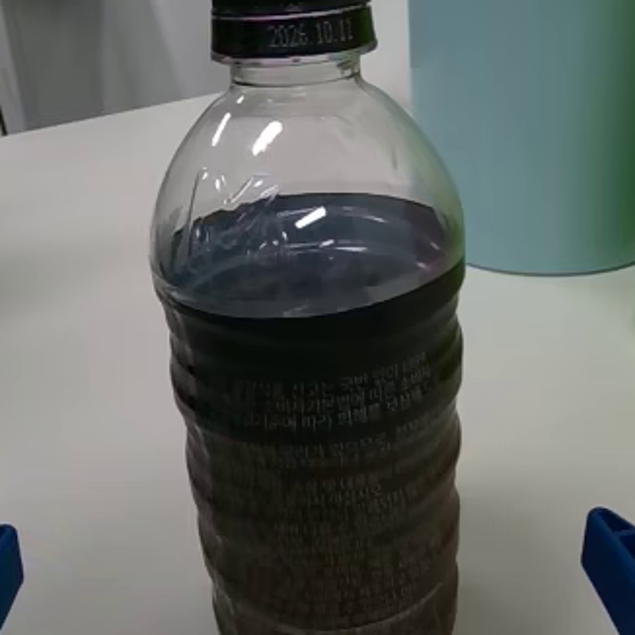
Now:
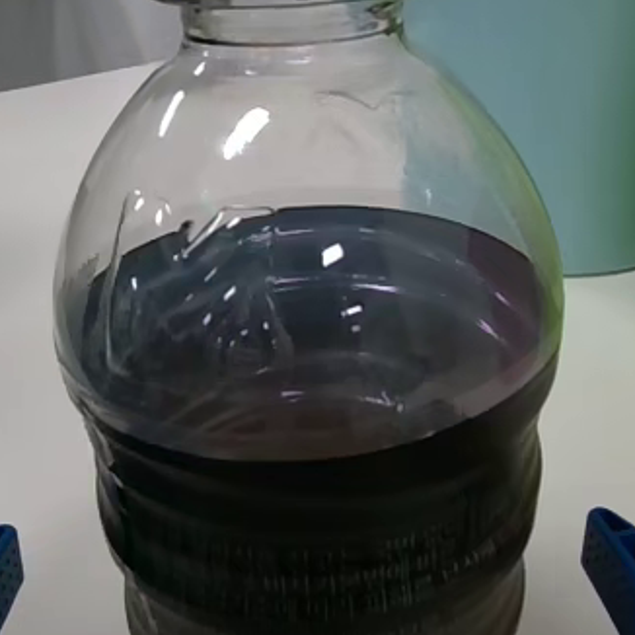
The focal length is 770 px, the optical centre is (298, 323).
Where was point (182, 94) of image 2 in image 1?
[229, 114]
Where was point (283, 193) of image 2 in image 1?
[287, 171]
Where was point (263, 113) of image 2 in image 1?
[278, 125]
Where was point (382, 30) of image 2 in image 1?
[346, 76]
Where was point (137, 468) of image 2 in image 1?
[201, 334]
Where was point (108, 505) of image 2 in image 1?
[179, 373]
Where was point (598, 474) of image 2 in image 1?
[561, 425]
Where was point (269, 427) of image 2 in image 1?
[278, 299]
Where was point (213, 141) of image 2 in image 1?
[247, 142]
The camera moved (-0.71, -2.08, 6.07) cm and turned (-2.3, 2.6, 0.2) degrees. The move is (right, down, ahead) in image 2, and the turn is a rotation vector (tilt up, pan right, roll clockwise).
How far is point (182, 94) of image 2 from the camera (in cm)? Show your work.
In image 1: (229, 114)
Lens distortion: small
Without the rotation = (229, 114) rotated by (2.3, -2.6, -0.2) degrees = (192, 80)
Shift in y = 80 - 94 = -14 px
Pixels from centre = 80 - 323 = -243 px
Depth = (focal length * move down - pixels from centre * move ahead) / shift = (770 * (-2.08) - (-243) * 6.07) / (-14) = (-1601.6 - (-1475.01)) / (-14) = -126.59 / (-14) = 9.0 cm
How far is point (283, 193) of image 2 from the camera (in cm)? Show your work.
In image 1: (287, 171)
Lens distortion: small
Without the rotation = (287, 171) rotated by (2.3, -2.6, -0.2) degrees = (251, 138)
Shift in y = 138 - 193 = -55 px
Pixels from centre = 138 - 323 = -185 px
Depth = (focal length * move down - pixels from centre * move ahead) / shift = (770 * (-2.08) - (-185) * 6.07) / (-55) = (-1601.6 - (-1122.95)) / (-55) = -478.65 / (-55) = 8.7 cm
